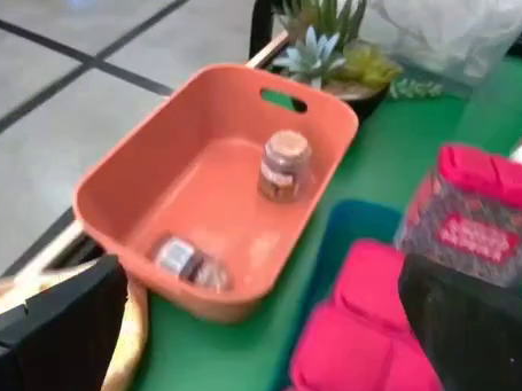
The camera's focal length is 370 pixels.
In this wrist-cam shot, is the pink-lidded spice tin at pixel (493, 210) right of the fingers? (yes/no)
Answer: yes
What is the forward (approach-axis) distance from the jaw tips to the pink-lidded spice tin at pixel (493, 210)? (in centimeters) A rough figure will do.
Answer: Roughly 8 cm ahead of the tips.
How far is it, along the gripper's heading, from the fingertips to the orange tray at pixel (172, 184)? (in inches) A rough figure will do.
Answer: Roughly 9 in ahead of the tips.
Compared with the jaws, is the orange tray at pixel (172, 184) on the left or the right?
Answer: Left, no doubt.
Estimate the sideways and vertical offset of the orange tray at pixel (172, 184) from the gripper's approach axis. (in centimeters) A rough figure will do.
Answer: Move the gripper 6 cm left and 4 cm down.
